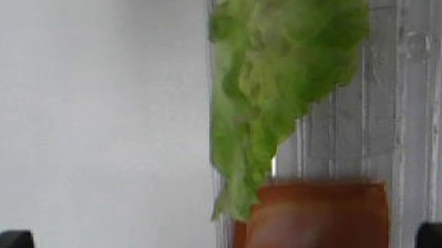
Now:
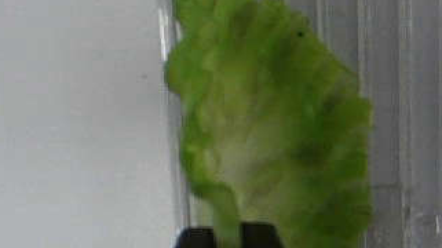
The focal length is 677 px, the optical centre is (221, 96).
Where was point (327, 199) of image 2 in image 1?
[331, 15]
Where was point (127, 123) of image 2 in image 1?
out of view
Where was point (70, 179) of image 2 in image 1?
out of view
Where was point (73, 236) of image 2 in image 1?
[110, 50]
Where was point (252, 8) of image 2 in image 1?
out of view
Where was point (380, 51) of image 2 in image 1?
out of view
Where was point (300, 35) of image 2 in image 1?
out of view
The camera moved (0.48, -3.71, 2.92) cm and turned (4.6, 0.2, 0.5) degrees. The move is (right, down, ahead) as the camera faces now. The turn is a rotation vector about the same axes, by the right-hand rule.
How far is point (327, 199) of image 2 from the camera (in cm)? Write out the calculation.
Match in image 1: (331, 15)
Lens distortion: small
Corrected for the turn = (331, 15) rotated by (-4.6, -0.2, -0.5) degrees = (327, 69)
Shift in y = 69 - 199 = -130 px
Pixels from centre = 69 - 96 = -27 px
Depth = (focal length * move down - pixels from centre * move ahead) / shift = (677 * (-3.71) - (-27) * 2.92) / (-130) = (-2511.67 - (-78.84)) / (-130) = -2432.83 / (-130) = 18.7 cm
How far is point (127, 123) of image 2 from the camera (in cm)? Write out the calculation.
Match in image 1: out of view, so can't triangulate
Depth by eye ≈ 18.9 cm
